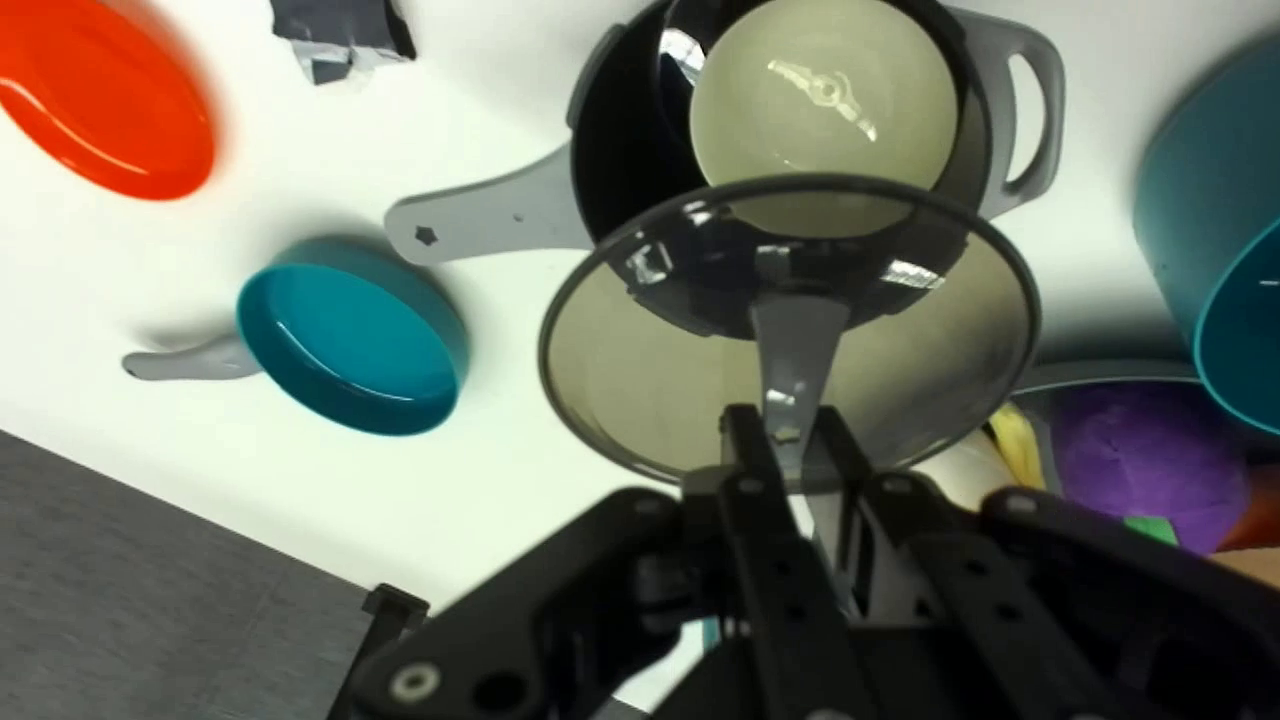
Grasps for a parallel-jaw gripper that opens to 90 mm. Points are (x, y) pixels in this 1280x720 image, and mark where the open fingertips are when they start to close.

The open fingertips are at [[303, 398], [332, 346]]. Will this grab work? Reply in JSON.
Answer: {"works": true}

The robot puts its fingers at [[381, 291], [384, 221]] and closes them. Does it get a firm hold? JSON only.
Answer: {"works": true}

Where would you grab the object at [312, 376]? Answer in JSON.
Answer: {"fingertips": [[405, 362], [500, 408]]}

